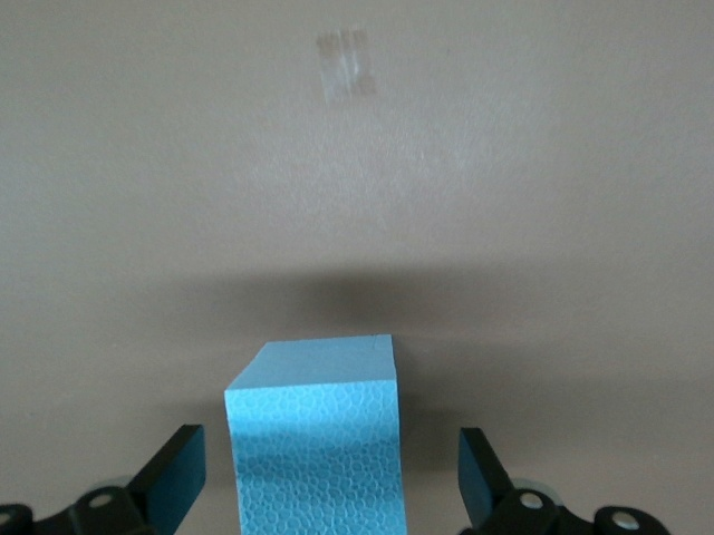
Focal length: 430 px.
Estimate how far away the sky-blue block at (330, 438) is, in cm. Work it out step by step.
Physical size ~ 5.4 cm
Opposite edges: (232, 445), (398, 434)
Size in the image = sqrt((398 - 232)**2 + (445 - 434)**2) = 166 px
Depth = focal length * physical size / size in the image = 430 * 5.4 / 166 = 14.0 cm
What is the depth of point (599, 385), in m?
0.193
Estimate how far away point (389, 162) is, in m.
0.183
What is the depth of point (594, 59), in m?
0.177
